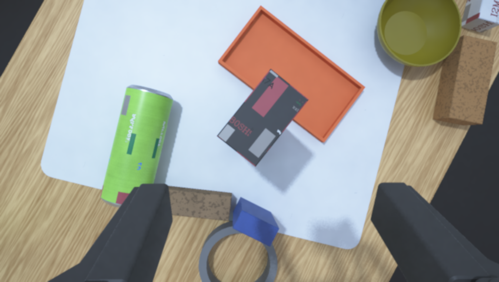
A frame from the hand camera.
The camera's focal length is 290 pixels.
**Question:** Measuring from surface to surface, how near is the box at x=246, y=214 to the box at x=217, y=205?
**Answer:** ~0.4 cm

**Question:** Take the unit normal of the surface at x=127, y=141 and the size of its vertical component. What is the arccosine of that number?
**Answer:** ~9°

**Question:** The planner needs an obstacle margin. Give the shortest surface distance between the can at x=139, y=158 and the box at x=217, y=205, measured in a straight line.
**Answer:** ~0.5 cm

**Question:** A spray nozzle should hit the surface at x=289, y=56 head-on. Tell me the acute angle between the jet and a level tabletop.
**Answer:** ~90°

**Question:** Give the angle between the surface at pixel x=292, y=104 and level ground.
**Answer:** ~0°

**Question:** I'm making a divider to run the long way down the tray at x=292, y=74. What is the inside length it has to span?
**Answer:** ~15.9 cm

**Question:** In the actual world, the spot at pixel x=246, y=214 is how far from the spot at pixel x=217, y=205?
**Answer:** ~5.6 cm

